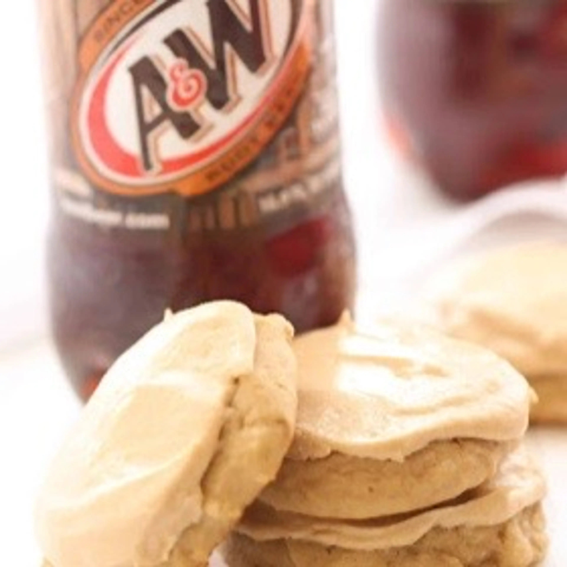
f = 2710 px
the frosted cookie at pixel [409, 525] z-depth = 21.9 inches.
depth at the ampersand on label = 24.2 inches.
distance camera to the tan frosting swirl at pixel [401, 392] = 22.5 inches.
